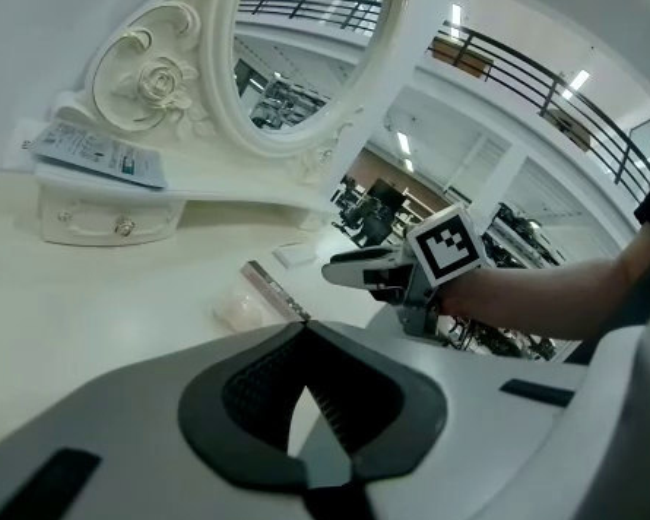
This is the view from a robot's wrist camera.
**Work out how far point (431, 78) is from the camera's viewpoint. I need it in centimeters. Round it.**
approximately 205 cm

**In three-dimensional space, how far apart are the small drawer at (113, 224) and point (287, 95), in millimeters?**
approximately 4316 mm

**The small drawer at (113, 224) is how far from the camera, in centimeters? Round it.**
approximately 17 cm

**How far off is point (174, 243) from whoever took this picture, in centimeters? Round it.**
approximately 28 cm

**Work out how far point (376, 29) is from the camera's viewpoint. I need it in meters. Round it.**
approximately 0.43 m

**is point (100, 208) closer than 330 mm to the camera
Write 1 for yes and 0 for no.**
1

